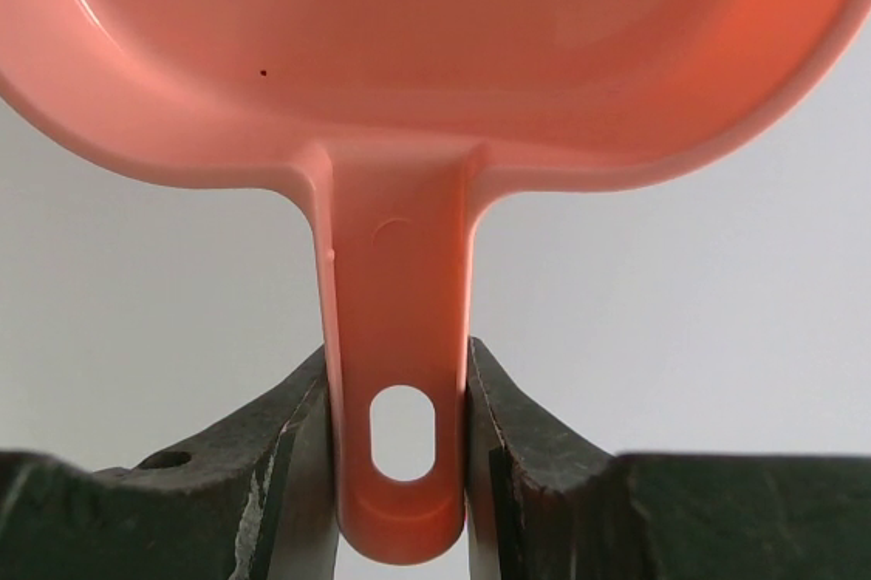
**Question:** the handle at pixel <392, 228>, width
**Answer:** 25 mm

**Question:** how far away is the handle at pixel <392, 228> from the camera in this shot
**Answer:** 104 mm

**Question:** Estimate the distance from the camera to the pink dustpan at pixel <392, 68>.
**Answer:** 117 mm

